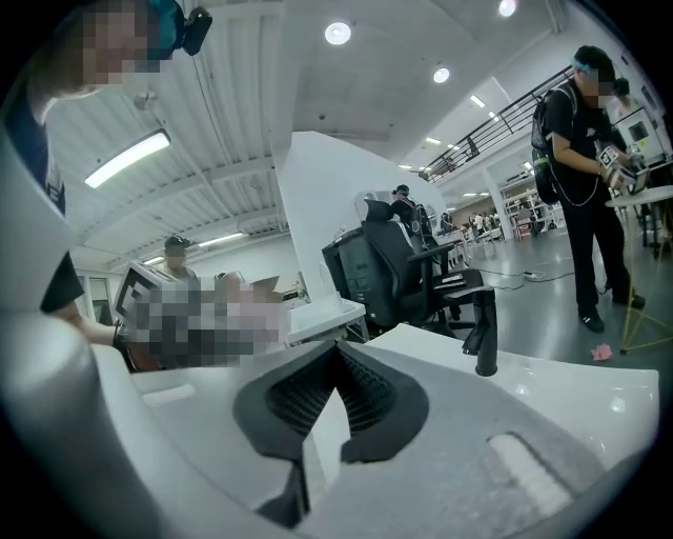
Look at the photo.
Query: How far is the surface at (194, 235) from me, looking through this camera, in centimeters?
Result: 302.3 cm
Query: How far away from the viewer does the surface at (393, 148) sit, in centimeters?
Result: 568.4 cm
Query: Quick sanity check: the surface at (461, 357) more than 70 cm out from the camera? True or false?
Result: false
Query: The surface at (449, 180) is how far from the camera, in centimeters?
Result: 434.6 cm
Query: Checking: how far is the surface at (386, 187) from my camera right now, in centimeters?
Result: 293.1 cm
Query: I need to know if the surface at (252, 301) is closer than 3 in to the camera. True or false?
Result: false
